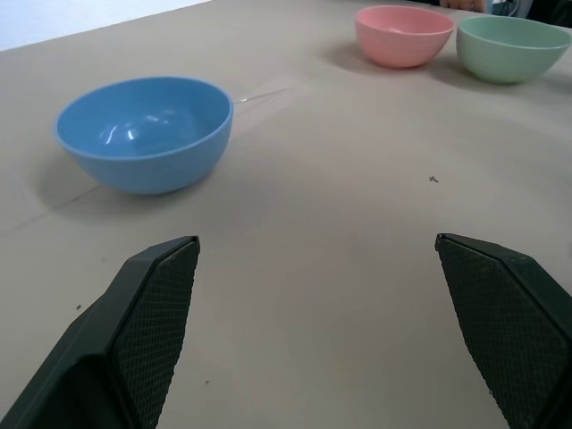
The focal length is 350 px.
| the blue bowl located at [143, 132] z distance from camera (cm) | 33.2 |
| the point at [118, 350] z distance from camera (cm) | 5.8 |
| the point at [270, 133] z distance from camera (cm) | 36.0 |
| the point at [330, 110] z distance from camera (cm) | 40.1 |
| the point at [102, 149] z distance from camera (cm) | 30.4 |
